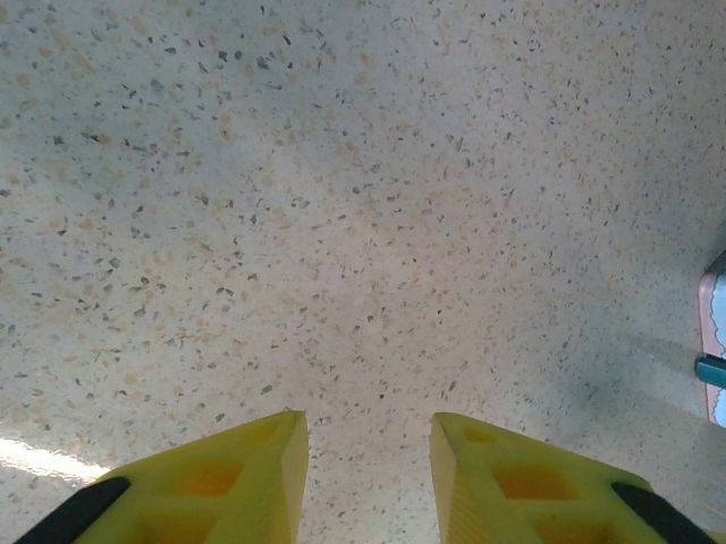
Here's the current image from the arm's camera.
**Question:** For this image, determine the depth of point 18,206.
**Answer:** I'd estimate 0.117 m.

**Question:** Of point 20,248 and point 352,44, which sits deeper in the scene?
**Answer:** Point 352,44, it's more distant.

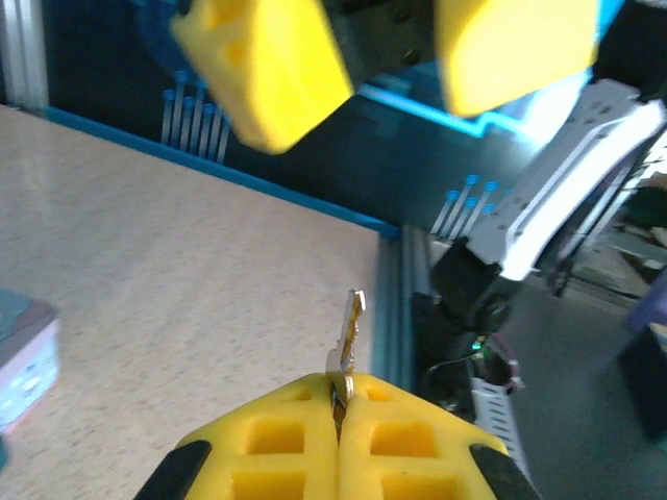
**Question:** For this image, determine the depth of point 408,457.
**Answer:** I'd estimate 0.061 m.

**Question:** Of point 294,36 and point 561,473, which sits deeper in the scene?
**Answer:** Point 561,473, it's more distant.

